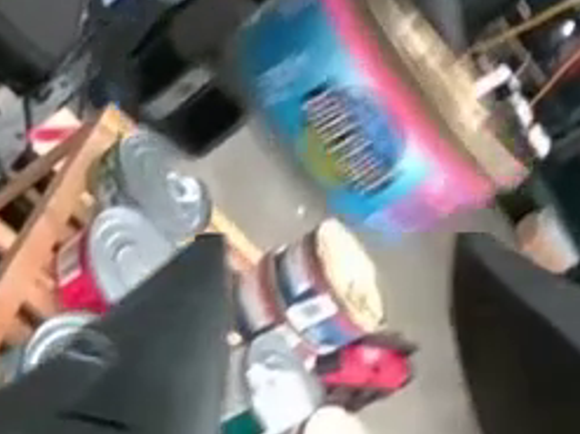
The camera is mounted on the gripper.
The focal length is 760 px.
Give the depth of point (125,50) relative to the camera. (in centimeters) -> 28.1 centimeters
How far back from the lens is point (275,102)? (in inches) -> 7.3 inches
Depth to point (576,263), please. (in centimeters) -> 564.3 centimeters
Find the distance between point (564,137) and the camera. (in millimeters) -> 5151 millimeters
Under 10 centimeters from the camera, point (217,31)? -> no
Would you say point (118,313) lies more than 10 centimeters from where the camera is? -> no
